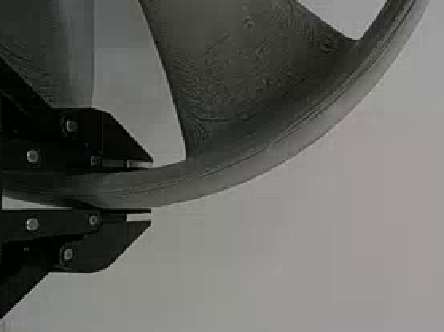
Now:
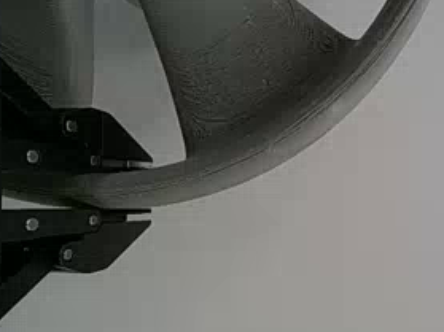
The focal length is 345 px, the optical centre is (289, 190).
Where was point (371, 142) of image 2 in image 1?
[369, 128]
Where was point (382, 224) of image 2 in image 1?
[379, 206]
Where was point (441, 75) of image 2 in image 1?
[437, 64]
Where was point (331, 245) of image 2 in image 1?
[331, 224]
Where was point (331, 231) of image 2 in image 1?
[331, 211]
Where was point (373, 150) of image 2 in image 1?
[371, 135]
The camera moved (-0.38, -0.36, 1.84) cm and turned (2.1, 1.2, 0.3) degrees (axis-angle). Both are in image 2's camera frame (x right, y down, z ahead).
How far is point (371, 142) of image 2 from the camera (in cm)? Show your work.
In image 1: (369, 128)
Lens distortion: small
Without the rotation = (369, 128) rotated by (-2.1, -1.2, -0.3) degrees = (361, 141)
Shift in x = 361 - 371 = -10 px
Pixels from centre = 361 - 289 = 72 px
Depth = (focal length * move right - pixels from centre * move ahead) / shift = (345 * (-0.38) - 72 * 1.84) / (-10) = (-131.1 - 132.48) / (-10) = -263.58 / (-10) = 26.4 cm
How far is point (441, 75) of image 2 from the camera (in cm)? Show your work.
In image 1: (437, 64)
Lens distortion: small
Without the rotation = (437, 64) rotated by (-2.1, -1.2, -0.3) degrees = (426, 78)
Shift in x = 426 - 441 = -15 px
Pixels from centre = 426 - 289 = 137 px
Depth = (focal length * move right - pixels from centre * move ahead) / shift = (345 * (-0.38) - 137 * 1.84) / (-15) = (-131.1 - 252.08) / (-15) = -383.18 / (-15) = 25.5 cm
